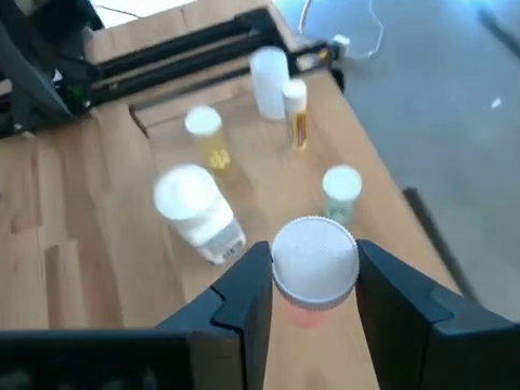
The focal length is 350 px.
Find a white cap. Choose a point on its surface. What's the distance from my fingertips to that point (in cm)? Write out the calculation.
Where the fingertips would meet: at (316, 255), depth ~ 10.9 cm
White cap: at (314, 245), depth ~ 10.2 cm
Forward = object depth - fingertip depth = 10.2 - 10.9 = -0.7 cm
Right of the fingertips ~ -0.1 cm
Down from the fingertips ~ -0.4 cm
Distance = sqrt(forward**2 + right**2 + down**2) = sqrt((-0.7)**2 + (-0.1)**2 + (-0.4)**2) = 0.8 cm
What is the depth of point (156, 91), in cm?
58.0
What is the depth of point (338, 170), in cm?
24.6
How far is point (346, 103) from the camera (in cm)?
34.9
